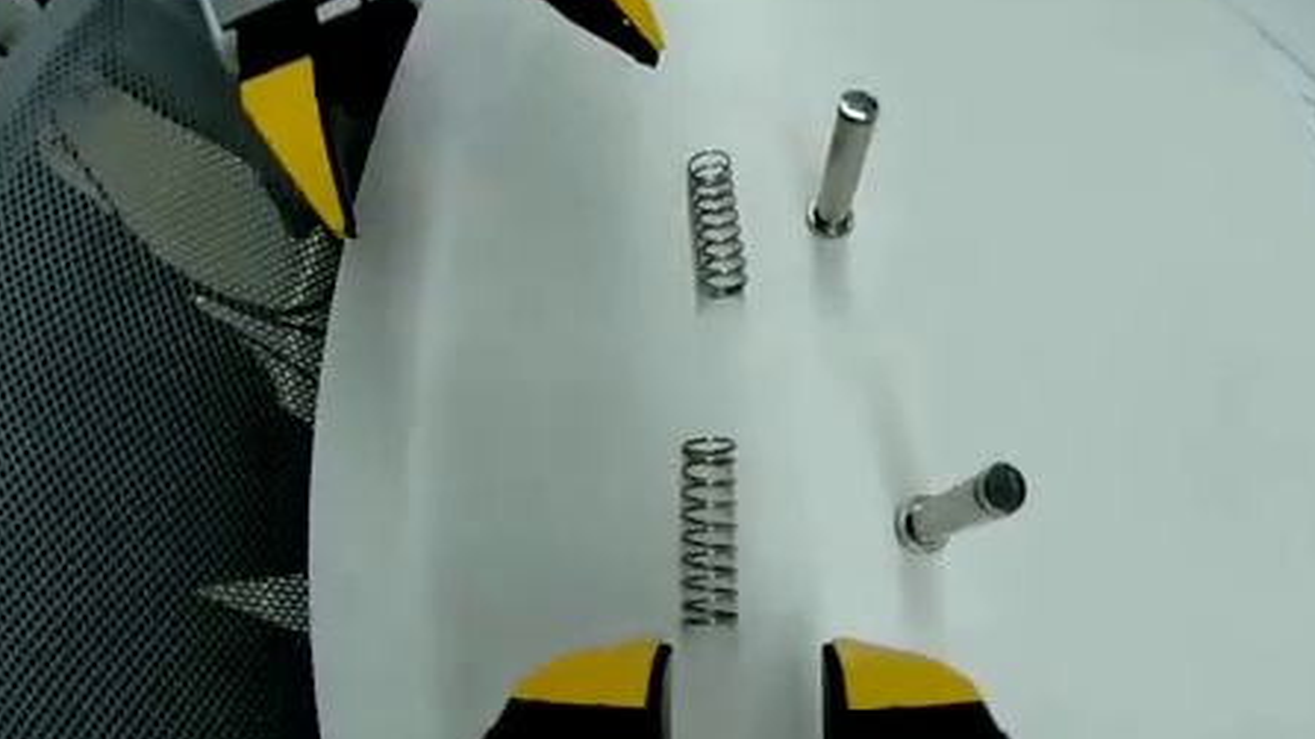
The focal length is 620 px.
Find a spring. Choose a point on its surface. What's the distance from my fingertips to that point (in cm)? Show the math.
Where the fingertips would meet: at (767, 635), depth ≈ 12.5 cm
Spring: at (710, 457), depth ≈ 17.8 cm
Forward = object depth − fingertip depth = 17.8 − 12.5 = 5.3 cm
Right of the fingertips ≈ -1.5 cm
Down from the fingertips ≈ -3.1 cm
Straight-line distance = √(forward² + right² + down²) = √(5.3² + (-1.5)² + (-3.1)²) = 6.3 cm
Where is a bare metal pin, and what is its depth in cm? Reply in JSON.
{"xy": [834, 213], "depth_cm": 20.0}
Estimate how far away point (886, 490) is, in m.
0.177
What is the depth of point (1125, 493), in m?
0.178
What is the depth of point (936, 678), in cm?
8.0
